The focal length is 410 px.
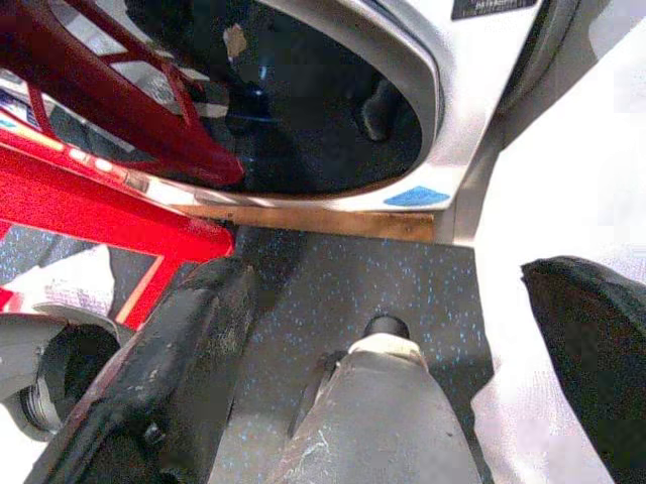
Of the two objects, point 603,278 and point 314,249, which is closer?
point 603,278

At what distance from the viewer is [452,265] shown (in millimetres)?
594

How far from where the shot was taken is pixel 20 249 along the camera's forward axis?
73.9cm

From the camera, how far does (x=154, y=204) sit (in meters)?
0.525

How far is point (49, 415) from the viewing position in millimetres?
287

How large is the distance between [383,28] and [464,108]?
0.494 feet

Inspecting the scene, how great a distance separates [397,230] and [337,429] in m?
0.559

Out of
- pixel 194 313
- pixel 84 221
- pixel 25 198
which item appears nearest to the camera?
pixel 194 313

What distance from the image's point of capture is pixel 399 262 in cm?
60.9

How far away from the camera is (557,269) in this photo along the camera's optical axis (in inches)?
3.45

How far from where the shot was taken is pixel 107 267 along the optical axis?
27.28 inches

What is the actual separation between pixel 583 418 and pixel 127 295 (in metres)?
0.710

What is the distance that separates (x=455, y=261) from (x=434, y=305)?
7.1cm

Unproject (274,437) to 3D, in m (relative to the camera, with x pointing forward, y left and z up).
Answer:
(0.592, 0.069, -0.289)

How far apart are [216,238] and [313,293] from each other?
0.567 feet

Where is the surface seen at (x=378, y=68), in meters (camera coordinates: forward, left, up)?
(0.261, -0.036, 0.110)

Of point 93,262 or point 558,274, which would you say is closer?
point 558,274

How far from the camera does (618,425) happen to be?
71 mm

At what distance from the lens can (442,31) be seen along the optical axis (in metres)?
0.252

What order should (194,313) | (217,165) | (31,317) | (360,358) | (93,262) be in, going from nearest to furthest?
(194,313) < (360,358) < (31,317) < (217,165) < (93,262)

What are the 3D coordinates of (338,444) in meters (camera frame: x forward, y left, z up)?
(0.126, -0.005, -0.064)

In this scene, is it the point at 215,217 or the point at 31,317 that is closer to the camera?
the point at 31,317

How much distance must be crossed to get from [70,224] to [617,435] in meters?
0.457
